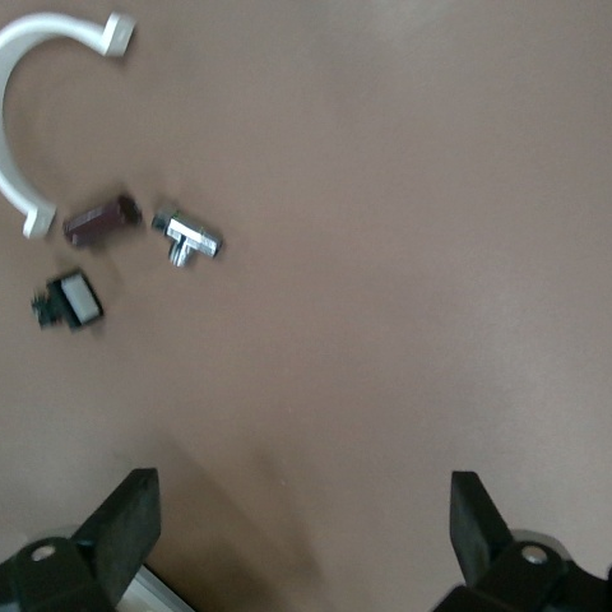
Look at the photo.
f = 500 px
(1) How long is a straight line from the fingertips to the silver fitting at <188, 235>?
Solution: 30.0 cm
(2) How far are the pincers' tips from the white curved clamp?
Solution: 42.6 cm
